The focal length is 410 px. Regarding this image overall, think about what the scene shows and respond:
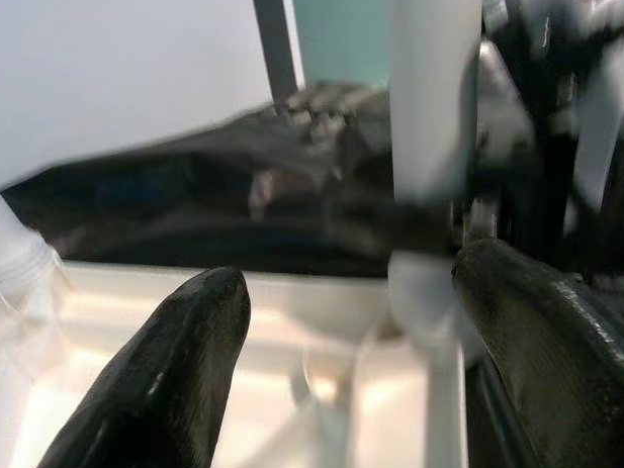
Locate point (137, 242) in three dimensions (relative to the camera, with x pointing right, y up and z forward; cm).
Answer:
(-13.6, -0.6, 31.8)

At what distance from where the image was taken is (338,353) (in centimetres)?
19.5

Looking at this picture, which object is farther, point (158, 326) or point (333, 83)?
point (333, 83)

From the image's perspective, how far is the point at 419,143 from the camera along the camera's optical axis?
0.513 feet

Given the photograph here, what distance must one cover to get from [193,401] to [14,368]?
211 millimetres

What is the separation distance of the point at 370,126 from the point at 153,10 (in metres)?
0.312

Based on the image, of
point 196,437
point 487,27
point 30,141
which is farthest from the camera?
point 30,141

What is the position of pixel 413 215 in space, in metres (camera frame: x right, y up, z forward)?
(0.041, 0.007, 0.164)

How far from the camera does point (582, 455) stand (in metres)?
0.061

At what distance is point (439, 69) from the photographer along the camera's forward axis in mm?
142

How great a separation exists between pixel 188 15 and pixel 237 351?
22.53 inches

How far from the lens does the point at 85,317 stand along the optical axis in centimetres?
23.6

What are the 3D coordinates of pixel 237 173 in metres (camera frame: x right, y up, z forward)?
(-0.070, 0.057, 0.382)

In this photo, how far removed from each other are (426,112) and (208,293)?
110mm

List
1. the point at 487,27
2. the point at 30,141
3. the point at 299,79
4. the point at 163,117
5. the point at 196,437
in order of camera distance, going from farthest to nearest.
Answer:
1. the point at 299,79
2. the point at 163,117
3. the point at 30,141
4. the point at 487,27
5. the point at 196,437

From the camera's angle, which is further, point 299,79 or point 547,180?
point 299,79

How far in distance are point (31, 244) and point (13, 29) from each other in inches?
11.64

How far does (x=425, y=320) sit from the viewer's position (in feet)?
0.616

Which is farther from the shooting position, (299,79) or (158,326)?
(299,79)

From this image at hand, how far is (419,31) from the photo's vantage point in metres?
0.142

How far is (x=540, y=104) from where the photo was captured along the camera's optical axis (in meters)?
0.133

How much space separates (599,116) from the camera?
0.126 meters

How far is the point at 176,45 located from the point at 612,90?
1.778 feet
